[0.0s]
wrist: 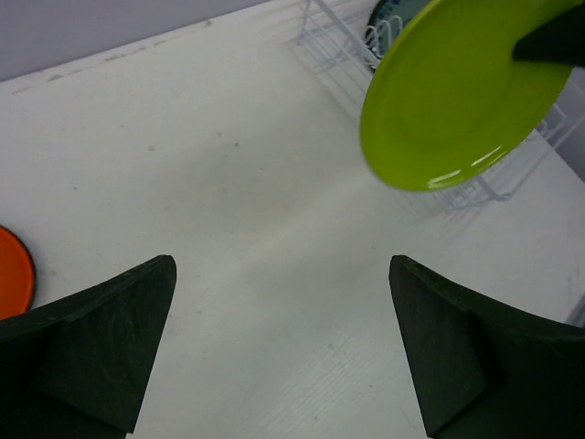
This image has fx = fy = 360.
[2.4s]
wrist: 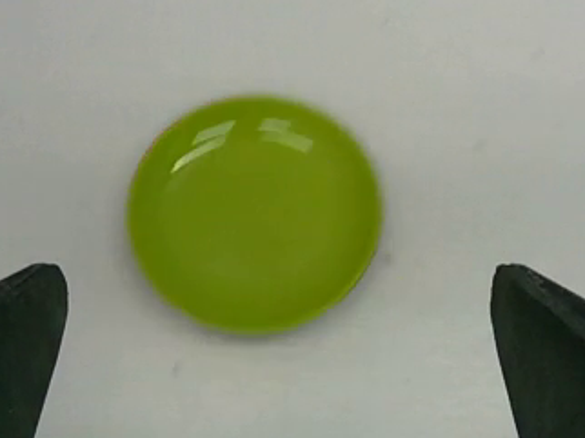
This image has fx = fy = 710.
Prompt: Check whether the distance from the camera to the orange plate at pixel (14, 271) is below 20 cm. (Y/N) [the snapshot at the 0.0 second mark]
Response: N

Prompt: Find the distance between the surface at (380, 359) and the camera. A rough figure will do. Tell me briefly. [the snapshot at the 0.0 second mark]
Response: The camera is 43 cm from the surface at (380, 359).

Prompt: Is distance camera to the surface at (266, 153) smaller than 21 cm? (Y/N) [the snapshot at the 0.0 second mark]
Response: N

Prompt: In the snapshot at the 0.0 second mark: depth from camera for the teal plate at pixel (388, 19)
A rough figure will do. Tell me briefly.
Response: The camera is 56 cm from the teal plate at pixel (388, 19).

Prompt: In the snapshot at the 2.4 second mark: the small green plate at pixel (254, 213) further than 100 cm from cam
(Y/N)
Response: N

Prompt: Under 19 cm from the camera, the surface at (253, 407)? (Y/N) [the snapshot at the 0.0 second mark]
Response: N

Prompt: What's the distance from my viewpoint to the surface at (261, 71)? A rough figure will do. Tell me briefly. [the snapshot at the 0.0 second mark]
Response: I'd estimate 54 cm.

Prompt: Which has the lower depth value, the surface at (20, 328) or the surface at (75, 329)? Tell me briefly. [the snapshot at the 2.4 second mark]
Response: The surface at (20, 328), I think.

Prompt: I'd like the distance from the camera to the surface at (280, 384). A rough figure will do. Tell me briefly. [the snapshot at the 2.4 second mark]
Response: It's roughly 41 cm from the lens.

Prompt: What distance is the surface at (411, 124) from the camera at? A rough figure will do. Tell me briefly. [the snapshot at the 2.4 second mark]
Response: It's roughly 46 cm from the lens.

